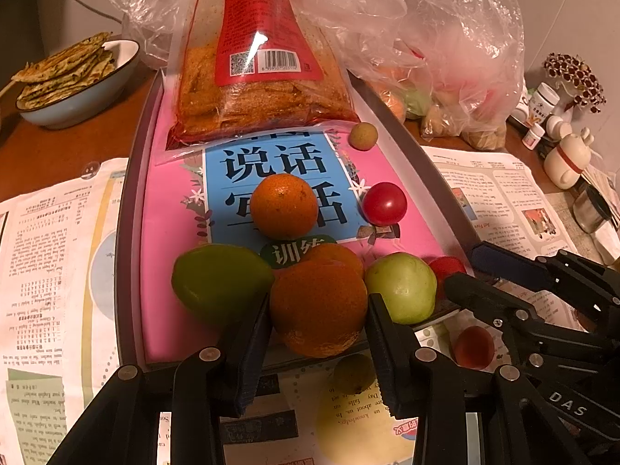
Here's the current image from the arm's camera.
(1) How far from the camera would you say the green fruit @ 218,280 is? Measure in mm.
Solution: About 123mm from the camera.
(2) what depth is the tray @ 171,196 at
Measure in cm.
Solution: The depth is 18.6cm.
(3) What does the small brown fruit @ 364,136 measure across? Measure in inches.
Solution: I'd say 1.0in.
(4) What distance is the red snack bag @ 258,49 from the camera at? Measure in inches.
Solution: About 7.8in from the camera.
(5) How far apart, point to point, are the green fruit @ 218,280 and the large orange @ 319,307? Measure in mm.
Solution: Close to 52mm.
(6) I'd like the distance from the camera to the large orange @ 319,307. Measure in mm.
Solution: It's about 101mm away.
